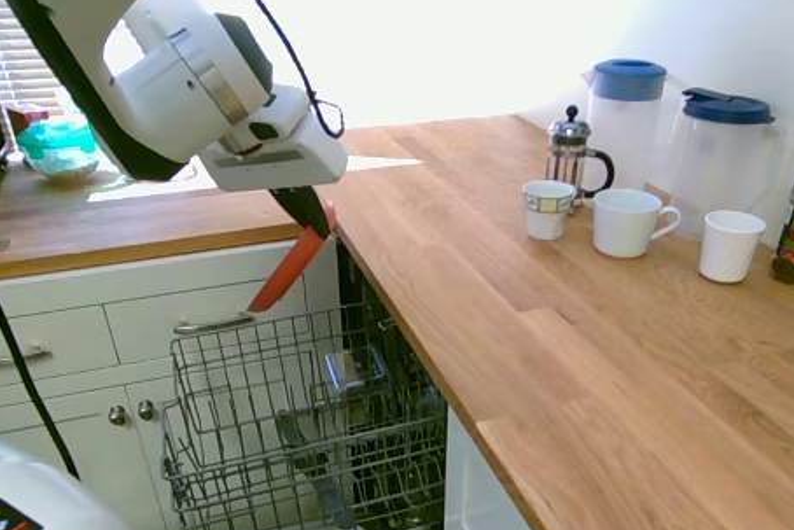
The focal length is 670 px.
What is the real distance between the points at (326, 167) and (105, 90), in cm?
26.5
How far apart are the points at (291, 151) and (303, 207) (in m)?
0.102
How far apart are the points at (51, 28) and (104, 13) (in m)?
0.037
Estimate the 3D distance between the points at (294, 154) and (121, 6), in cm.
30.5
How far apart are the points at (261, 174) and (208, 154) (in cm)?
7.1
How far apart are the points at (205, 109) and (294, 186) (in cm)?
20.8
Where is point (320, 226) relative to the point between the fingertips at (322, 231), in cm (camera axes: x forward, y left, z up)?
-1.9, 0.0, 0.3
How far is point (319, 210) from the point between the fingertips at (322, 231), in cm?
3.6
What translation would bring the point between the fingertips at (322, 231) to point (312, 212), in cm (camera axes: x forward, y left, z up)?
-4.2, 0.8, 1.7
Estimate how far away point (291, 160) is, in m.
0.771
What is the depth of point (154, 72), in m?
0.606
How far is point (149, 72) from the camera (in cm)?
60.7
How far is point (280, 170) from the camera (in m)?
0.795
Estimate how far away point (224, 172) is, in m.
0.842
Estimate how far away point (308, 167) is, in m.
0.770
